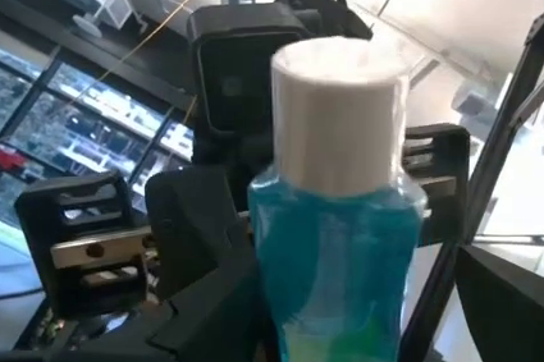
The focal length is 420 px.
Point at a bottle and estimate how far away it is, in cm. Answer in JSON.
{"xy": [336, 198], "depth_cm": 7.7}
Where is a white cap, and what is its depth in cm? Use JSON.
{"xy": [339, 74], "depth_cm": 6.9}
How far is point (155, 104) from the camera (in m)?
4.523
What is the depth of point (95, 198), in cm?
16.0
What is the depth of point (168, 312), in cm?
6.8
